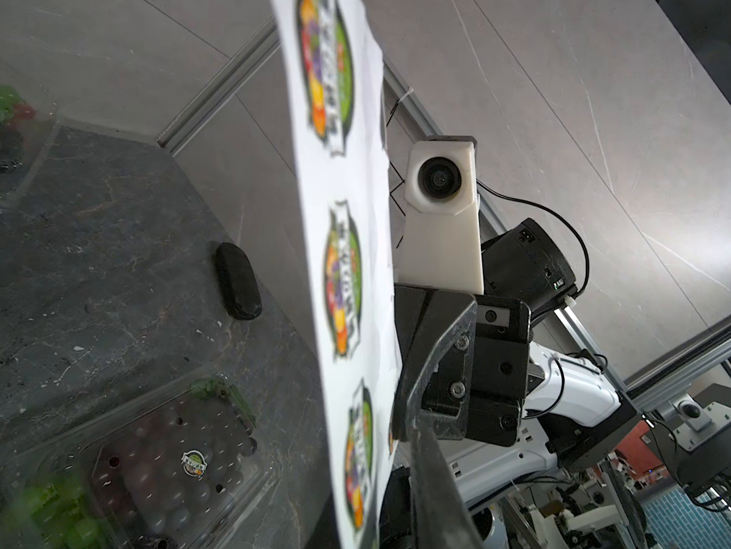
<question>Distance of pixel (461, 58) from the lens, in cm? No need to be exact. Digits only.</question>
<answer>69</answer>
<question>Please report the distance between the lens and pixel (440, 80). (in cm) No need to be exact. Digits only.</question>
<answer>71</answer>
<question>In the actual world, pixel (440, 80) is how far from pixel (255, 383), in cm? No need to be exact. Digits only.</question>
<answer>65</answer>
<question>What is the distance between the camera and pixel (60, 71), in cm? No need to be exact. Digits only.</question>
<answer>55</answer>
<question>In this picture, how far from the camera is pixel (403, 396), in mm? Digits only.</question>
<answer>121</answer>
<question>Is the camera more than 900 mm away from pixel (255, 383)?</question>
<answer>nope</answer>
